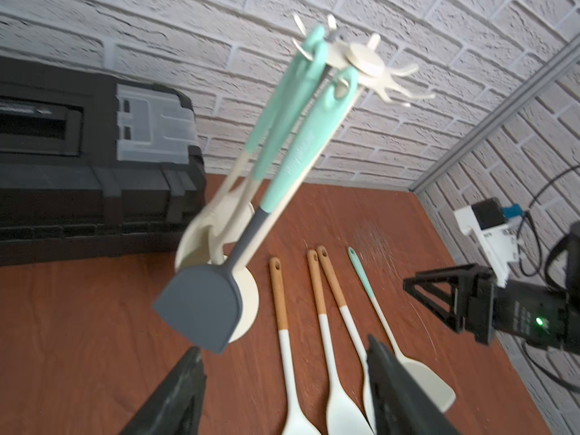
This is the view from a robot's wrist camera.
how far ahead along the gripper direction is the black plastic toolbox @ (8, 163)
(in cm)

19.2 cm or so.

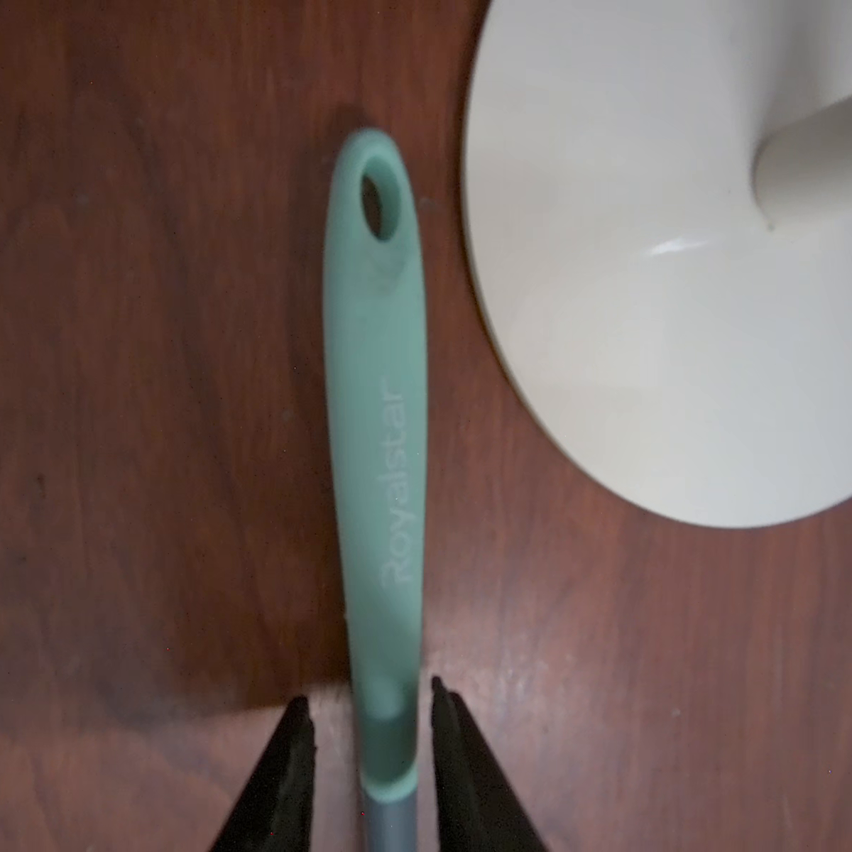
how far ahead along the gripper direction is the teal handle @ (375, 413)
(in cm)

1.5 cm or so.

